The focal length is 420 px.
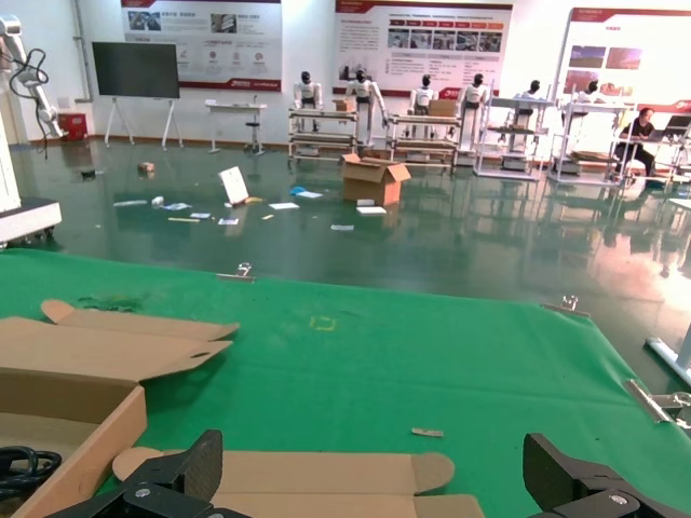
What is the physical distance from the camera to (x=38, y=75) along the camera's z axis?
2.713m

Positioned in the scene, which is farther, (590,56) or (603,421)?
(590,56)

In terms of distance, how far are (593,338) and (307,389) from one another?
1.489 ft

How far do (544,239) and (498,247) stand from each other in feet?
1.725

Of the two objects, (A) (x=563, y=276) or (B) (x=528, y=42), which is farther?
(B) (x=528, y=42)

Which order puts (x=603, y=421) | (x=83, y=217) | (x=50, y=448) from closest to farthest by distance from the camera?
(x=50, y=448) → (x=603, y=421) → (x=83, y=217)

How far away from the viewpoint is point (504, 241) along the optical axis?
3.545 meters

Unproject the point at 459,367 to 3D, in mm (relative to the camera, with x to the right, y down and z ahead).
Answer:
(149, 141, 564)

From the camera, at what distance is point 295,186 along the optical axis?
4.801 metres

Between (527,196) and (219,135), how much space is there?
452.8 centimetres

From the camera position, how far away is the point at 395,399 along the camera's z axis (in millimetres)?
497

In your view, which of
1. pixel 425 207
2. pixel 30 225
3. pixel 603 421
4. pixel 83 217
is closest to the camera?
pixel 603 421

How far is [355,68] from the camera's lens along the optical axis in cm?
592.4

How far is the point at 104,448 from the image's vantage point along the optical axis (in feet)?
1.205

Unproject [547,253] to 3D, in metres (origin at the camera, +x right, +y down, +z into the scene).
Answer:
(1.596, -0.070, 3.360)

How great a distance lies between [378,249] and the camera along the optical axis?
3282 mm

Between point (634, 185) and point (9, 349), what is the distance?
6.282 m

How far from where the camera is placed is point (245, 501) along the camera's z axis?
358 mm

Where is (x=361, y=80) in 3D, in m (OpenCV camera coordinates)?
(0.188, -2.551, 5.924)

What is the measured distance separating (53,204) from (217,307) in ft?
9.942

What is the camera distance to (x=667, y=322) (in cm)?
242.6

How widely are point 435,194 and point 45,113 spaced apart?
352.2 centimetres

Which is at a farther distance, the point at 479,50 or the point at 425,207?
the point at 479,50
